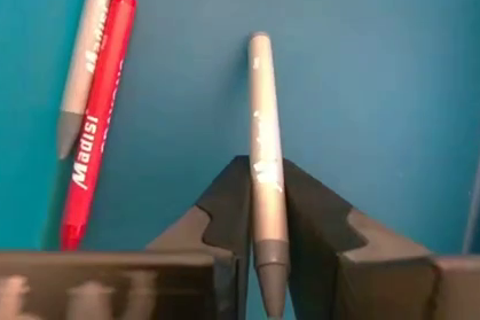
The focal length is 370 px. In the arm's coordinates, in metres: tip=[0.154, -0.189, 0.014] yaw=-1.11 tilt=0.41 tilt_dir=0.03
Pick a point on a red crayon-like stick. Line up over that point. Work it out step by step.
Red crayon-like stick: at (99, 125)
Where the gripper would land: (244, 165)
Error right in the image: about -0.051 m
Error up in the image: about 0.015 m
Image right, in the arm's axes = (cos(yaw), sin(yaw)) = (cos(-1.11), sin(-1.11)) = (0.445, -0.896)
Image up, in the arm's axes = (-sin(yaw), cos(yaw)) = (0.896, 0.445)
Move = error right * image right + error up * image up = -0.051 * (0.445, -0.896) + 0.015 * (0.896, 0.445) = (-0.009, 0.052) m
Target = tip + move = (0.154, -0.189) + (-0.009, 0.052) = (0.145, -0.137) m
Length of the move = sqrt((-0.009)^2 + 0.052^2) = 0.053 m
Lined up before moving (within 0.02 m)? 0.053 >= 0.02, so no
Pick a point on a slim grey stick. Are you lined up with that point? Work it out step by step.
Slim grey stick: at (261, 114)
Where the gripper would land: (244, 165)
Error right in the image: about -0.002 m
Error up in the image: about 0.019 m
Image right, in the arm's axes = (cos(yaw), sin(yaw)) = (cos(-1.11), sin(-1.11)) = (0.445, -0.896)
Image up, in the arm's axes = (-sin(yaw), cos(yaw)) = (0.896, 0.445)
Move = error right * image right + error up * image up = -0.002 * (0.445, -0.896) + 0.019 * (0.896, 0.445) = (0.016, 0.010) m
Target = tip + move = (0.154, -0.189) + (0.016, 0.010) = (0.170, -0.179) m
Length of the move = sqrt(0.016^2 + 0.010^2) = 0.019 m
Lined up (within 0.02 m)? 0.019 < 0.02, so yes
